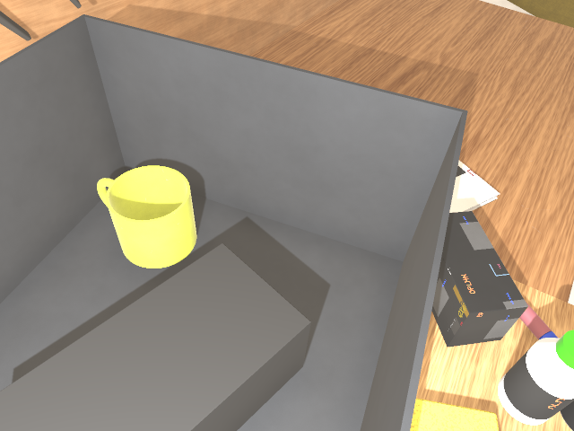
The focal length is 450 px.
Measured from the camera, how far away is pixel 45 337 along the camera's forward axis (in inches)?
18.20

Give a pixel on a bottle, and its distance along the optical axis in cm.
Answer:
[549, 377], 37.7 cm

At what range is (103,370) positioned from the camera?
0.35 m

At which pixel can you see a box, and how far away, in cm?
(473, 286), 45.0 cm

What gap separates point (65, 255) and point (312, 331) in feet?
0.98

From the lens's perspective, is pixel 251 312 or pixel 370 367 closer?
pixel 251 312

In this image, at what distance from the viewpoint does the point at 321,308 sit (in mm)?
501

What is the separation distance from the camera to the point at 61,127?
49.1 centimetres

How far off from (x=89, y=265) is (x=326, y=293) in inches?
10.78

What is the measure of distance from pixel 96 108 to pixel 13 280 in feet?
0.70

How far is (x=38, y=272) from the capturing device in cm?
51.5

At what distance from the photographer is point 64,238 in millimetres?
550

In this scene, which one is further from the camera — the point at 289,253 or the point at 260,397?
the point at 289,253

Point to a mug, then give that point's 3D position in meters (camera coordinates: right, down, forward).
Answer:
(149, 203), at (-0.171, -0.015, 0.565)

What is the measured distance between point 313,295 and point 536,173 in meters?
0.42

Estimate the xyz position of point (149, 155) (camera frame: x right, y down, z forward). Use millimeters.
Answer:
(-178, -77, 591)

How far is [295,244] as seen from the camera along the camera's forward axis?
22.11 inches

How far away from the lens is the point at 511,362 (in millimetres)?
472

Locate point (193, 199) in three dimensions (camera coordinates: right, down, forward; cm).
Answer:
(-12.5, -2.1, 60.5)
